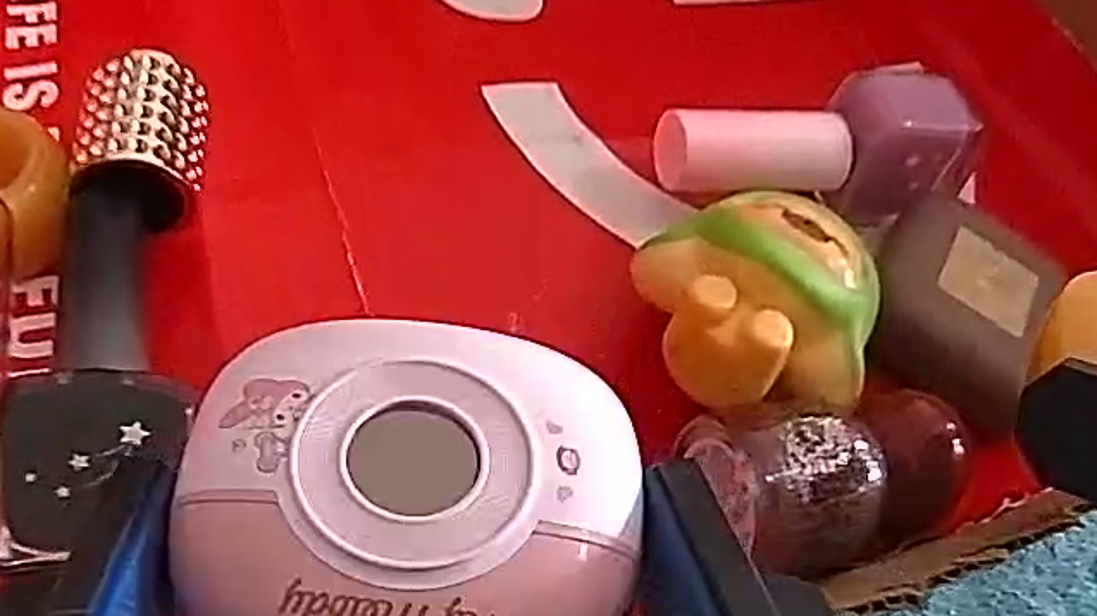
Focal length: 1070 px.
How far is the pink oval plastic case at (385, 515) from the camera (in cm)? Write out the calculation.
True span ≈ 4.8 cm
Edges: (176, 486), (638, 552)
Apparent span = √((638 - 176)² + (552 - 486)²) = 467 px
Distance = focal length × true span / apparent span = 1070 × 4.8 / 467 = 11.0 cm
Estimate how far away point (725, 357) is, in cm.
17.2
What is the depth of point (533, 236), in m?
0.22
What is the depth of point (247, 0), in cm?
26.2
